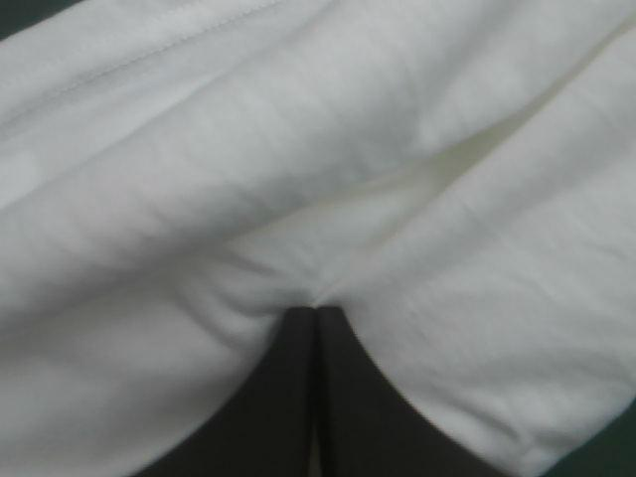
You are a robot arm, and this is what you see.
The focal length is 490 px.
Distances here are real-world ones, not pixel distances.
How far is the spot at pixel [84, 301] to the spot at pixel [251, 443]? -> Approximately 0.060 meters
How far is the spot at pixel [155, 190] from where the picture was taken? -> Approximately 0.101 meters
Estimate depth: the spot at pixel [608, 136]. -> Approximately 0.121 meters
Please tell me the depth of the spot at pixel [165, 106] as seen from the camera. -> Approximately 0.111 meters
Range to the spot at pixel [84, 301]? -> Approximately 0.108 meters
